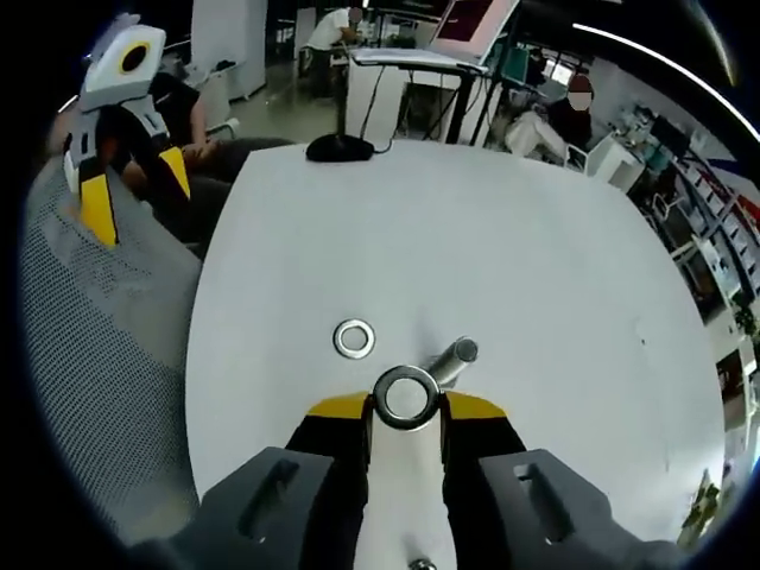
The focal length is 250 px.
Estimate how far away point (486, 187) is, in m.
0.389
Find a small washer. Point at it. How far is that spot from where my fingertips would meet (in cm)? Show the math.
Where the fingertips would meet: at (418, 385), depth ~ 12.8 cm
Small washer: at (354, 323), depth ~ 22.1 cm
Ahead = object depth - fingertip depth = 22.1 - 12.8 = 9.3 cm
Right of the fingertips ~ -5.0 cm
Down from the fingertips ~ -1.9 cm
Straight-line distance = sqrt(ahead**2 + right**2 + down**2) = sqrt(9.3**2 + (-5.0)**2 + (-1.9)**2) = 10.7 cm
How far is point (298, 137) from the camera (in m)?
1.971
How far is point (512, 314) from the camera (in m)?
0.251
